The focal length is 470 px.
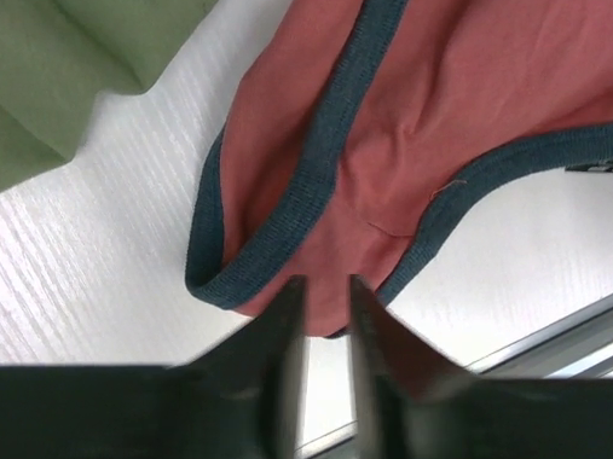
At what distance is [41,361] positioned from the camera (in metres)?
0.186

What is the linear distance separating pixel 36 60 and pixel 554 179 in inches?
8.37

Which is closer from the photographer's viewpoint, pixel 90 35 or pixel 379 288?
pixel 90 35

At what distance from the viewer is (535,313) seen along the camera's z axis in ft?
0.786

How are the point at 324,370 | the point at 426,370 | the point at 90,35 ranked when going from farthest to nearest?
the point at 324,370
the point at 90,35
the point at 426,370

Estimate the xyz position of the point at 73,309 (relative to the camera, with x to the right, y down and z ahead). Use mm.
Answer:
(-89, 31, 183)

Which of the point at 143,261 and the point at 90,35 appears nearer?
the point at 90,35

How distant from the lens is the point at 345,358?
22.0 cm

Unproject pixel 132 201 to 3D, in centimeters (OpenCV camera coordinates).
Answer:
(-6.4, -1.1, 17.7)

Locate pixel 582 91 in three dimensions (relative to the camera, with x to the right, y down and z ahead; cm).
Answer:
(11.3, -5.7, 18.7)

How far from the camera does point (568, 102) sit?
7.41 inches

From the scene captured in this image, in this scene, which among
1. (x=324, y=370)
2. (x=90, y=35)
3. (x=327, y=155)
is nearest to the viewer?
(x=90, y=35)

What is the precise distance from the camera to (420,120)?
17.8 cm

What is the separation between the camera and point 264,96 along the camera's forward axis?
166 mm

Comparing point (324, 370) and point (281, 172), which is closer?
point (281, 172)

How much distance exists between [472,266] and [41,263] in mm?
182

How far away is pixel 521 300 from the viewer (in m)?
0.235

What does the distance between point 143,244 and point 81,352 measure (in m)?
0.051

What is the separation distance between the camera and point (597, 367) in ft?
0.857

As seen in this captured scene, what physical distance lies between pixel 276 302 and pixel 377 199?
80mm

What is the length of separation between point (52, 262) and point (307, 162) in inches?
3.99

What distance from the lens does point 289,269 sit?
175 mm

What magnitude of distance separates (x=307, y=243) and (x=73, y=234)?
0.086m
